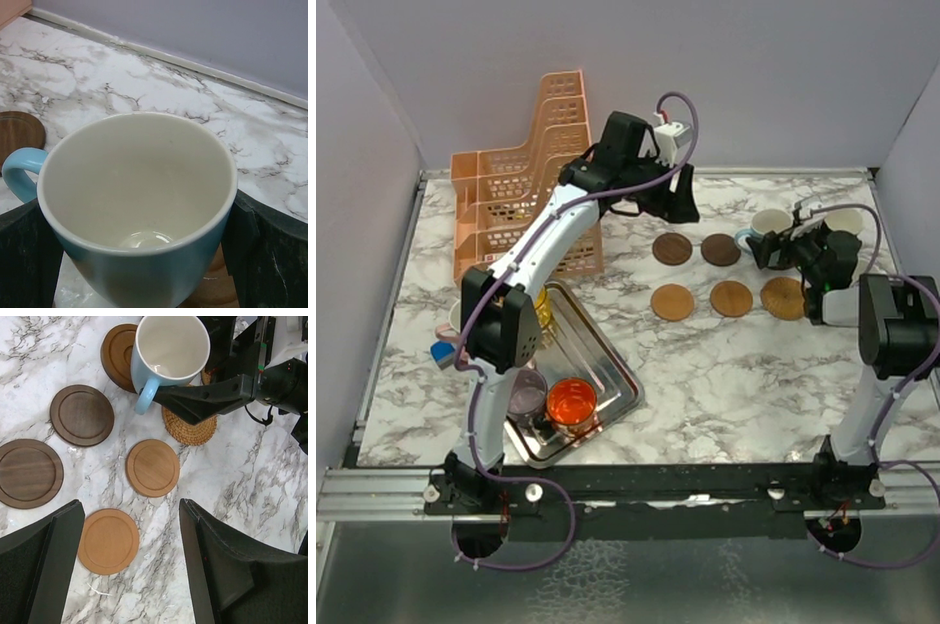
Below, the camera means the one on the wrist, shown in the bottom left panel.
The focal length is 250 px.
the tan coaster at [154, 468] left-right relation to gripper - Right.
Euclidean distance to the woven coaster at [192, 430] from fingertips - 11.9 inches.
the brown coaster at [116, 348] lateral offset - 1.2 inches left.
